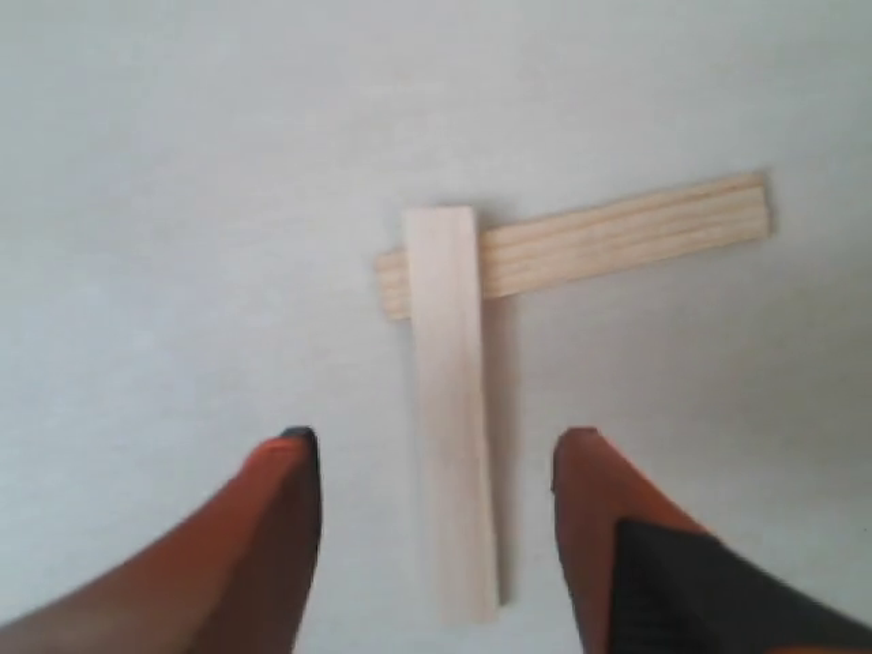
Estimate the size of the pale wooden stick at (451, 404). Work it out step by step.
Real span ≈ 12.2 cm
Endpoints: (439, 209), (465, 621)
Apparent span = √((465 - 439)² + (621 - 209)²) = 413 px
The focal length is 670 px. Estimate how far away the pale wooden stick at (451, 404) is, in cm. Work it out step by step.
Depth = focal length × real span / apparent span = 670 × 12.2 / 413 = 19.8 cm
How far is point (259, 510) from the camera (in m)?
0.09
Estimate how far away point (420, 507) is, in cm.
19.9
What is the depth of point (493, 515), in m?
0.20
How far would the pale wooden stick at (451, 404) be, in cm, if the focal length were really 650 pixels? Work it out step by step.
Depth = focal length × real span / apparent span = 650 × 12.2 / 413 = 19.2 cm
